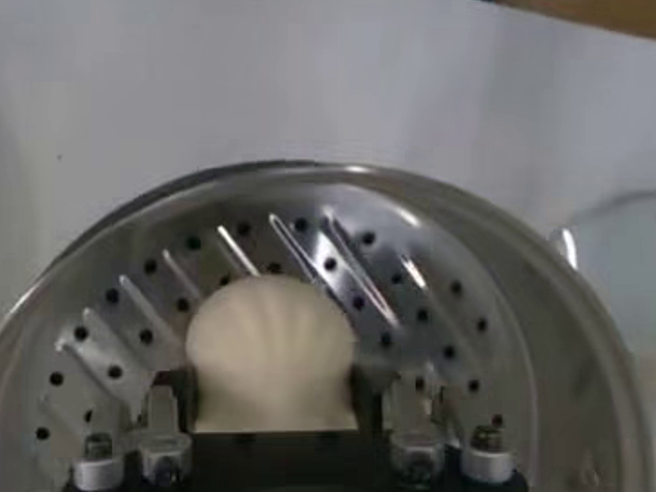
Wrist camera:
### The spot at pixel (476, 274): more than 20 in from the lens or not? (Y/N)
N

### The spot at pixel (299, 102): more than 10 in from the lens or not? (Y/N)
Y

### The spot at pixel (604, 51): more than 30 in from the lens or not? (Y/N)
N

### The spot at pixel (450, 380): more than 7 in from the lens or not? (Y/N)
Y

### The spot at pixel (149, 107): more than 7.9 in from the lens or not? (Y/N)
Y

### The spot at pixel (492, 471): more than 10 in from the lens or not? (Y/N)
N

